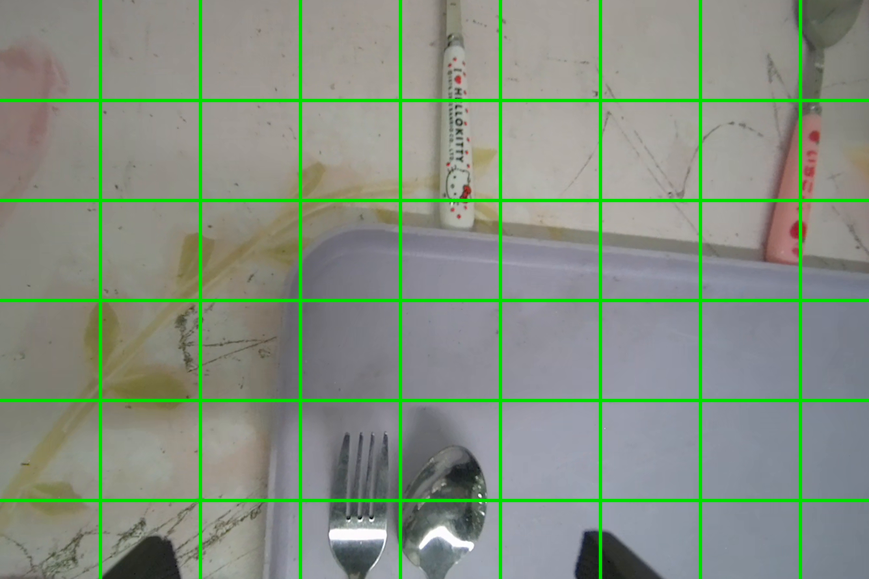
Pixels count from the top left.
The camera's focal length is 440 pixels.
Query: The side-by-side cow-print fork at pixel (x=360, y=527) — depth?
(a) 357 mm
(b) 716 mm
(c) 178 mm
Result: c
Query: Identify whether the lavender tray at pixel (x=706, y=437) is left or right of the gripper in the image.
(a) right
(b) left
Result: a
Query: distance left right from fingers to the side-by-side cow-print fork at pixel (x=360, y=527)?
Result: left 7 mm
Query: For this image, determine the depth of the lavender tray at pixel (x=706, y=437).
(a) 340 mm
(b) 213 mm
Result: b
